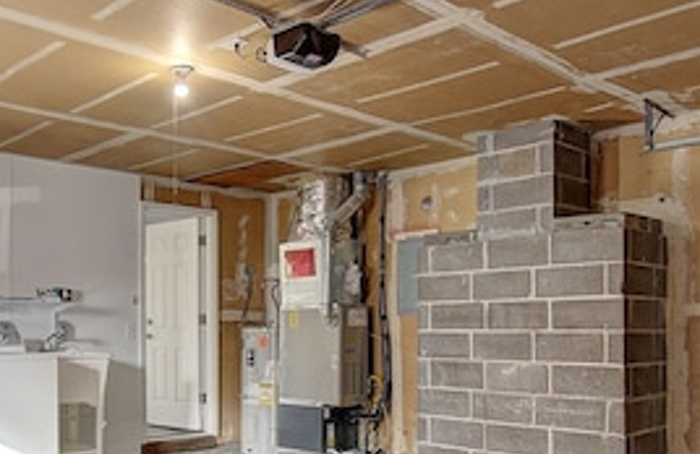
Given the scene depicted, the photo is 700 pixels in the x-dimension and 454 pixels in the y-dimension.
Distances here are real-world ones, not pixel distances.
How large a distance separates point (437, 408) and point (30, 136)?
335 centimetres

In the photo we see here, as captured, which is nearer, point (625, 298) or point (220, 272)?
point (625, 298)

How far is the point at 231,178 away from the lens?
6678 millimetres

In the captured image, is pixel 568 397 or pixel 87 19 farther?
pixel 568 397

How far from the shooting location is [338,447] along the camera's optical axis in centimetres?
611

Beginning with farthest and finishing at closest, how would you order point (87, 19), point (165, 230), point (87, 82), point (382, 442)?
point (165, 230), point (382, 442), point (87, 82), point (87, 19)

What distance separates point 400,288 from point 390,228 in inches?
20.7

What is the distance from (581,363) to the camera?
15.0 feet

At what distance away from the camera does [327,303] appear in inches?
237

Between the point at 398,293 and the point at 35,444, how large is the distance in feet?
10.2

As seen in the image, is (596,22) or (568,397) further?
(568,397)

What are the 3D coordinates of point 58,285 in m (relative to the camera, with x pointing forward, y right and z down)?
(5.63, -2.31, 0.46)

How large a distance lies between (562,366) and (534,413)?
1.11 ft

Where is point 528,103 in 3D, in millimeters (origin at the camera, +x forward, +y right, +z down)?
(4667, 974, -686)

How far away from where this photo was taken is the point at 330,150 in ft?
18.7

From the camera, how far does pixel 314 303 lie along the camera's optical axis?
610cm

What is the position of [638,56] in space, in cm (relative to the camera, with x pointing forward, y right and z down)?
(400, 132, -79)

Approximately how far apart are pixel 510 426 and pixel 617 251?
1217 millimetres

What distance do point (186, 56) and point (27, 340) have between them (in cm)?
299

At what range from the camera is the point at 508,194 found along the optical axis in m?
5.12

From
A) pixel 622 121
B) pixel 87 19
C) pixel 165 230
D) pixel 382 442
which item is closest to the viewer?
pixel 87 19

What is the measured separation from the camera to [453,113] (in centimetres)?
480

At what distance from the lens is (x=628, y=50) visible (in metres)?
3.92
